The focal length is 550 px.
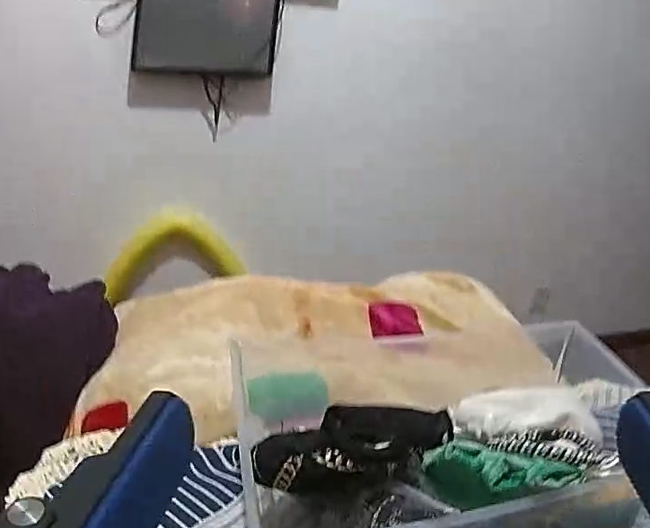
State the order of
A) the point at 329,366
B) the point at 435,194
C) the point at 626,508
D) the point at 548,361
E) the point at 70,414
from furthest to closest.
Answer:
the point at 435,194, the point at 70,414, the point at 548,361, the point at 329,366, the point at 626,508

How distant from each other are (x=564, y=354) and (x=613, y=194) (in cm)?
179.4

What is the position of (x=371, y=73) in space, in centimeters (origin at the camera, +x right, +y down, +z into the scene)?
(12.8, -56.8, 157.7)

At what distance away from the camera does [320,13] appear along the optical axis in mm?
1490

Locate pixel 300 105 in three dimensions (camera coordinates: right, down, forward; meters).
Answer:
(-0.079, -0.458, 1.565)

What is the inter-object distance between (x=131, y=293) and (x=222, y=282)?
0.837 m

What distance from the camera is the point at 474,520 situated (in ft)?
0.733

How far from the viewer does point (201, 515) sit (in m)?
0.305

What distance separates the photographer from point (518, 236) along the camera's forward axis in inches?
73.35

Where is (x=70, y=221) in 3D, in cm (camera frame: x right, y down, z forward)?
(-76.1, -11.9, 151.8)

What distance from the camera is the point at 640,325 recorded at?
2.153 metres

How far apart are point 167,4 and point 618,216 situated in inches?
69.52

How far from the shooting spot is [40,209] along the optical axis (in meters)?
1.485

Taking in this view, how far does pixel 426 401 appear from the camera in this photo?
38.7 cm

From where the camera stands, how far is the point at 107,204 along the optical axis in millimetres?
1529

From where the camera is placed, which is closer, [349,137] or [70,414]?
[70,414]

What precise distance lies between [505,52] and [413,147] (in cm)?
44.9

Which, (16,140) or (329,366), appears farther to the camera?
(16,140)

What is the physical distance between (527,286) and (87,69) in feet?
5.411

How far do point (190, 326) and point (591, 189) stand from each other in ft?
5.362

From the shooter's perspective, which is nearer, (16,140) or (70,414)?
(70,414)

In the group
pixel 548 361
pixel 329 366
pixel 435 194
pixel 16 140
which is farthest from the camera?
pixel 435 194

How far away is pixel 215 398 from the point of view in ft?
2.039
